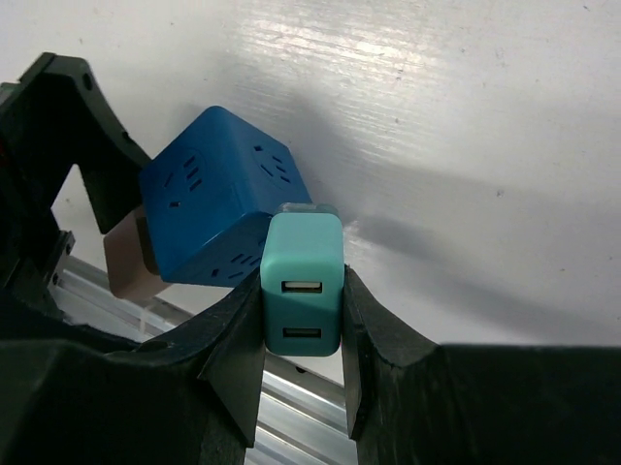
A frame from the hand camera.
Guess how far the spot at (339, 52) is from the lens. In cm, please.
19.4
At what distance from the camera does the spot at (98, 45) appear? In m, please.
0.255
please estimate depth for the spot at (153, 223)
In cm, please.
17.3
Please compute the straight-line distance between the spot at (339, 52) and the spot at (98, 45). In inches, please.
6.9
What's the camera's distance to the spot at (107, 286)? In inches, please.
11.9
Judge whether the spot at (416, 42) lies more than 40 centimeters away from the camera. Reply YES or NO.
NO
